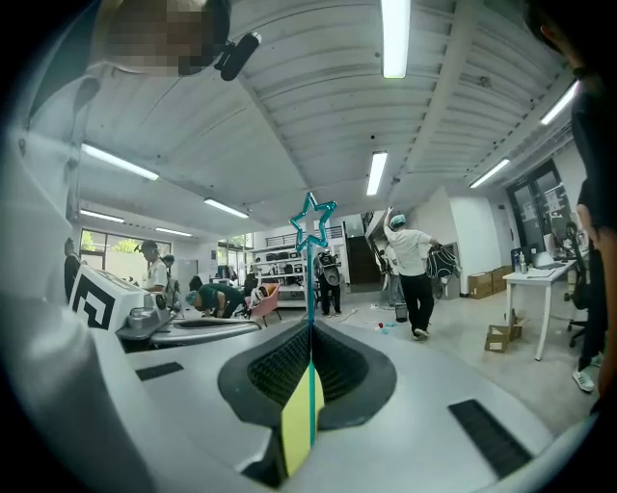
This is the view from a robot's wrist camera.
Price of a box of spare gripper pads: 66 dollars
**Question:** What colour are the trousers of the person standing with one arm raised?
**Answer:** Black

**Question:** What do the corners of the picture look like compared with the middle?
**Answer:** Dark, almost black

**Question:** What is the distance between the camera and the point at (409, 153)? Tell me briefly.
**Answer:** I'd estimate 6.9 feet.

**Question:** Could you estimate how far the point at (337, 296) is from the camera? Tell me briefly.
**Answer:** Roughly 10.7 feet.

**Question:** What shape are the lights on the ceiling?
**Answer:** The ceiling lights are long, narrow rectangles.

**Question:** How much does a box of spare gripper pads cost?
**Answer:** 66 dollars

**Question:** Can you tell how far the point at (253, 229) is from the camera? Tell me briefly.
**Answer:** Looks like 16.8 feet.

